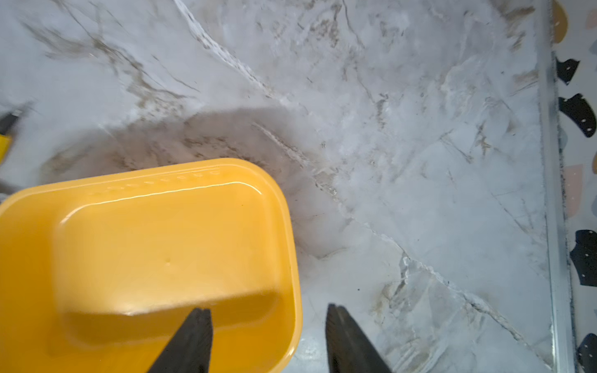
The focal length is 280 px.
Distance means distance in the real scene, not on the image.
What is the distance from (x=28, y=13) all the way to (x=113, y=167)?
0.586 ft

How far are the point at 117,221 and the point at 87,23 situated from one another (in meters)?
0.195

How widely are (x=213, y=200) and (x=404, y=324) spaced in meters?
0.220

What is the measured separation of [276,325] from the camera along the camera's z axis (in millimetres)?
261

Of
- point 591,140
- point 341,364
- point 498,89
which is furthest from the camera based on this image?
point 591,140

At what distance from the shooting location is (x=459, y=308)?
0.988 ft

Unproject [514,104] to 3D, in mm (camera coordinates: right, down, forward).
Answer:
(219, -80, 304)

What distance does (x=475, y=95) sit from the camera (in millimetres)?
300

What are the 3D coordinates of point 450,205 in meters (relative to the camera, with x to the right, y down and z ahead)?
(0.150, 0.016, 0.299)

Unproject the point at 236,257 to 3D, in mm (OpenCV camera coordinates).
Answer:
(-63, 64, 274)

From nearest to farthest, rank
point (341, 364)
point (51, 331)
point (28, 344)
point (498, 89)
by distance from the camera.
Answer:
point (341, 364) < point (28, 344) < point (51, 331) < point (498, 89)

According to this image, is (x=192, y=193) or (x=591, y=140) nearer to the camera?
(x=192, y=193)

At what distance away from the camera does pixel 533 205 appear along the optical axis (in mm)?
308

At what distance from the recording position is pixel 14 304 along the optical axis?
21.3 centimetres

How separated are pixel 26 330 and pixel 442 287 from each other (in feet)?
1.249

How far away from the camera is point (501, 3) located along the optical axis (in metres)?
0.301

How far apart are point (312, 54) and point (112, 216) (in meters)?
0.253

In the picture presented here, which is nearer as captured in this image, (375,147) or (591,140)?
(375,147)

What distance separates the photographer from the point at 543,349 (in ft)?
1.019

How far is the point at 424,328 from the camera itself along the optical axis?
0.298 metres

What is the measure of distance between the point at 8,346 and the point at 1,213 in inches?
3.92

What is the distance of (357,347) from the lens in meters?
0.078

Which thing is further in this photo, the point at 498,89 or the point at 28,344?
the point at 498,89
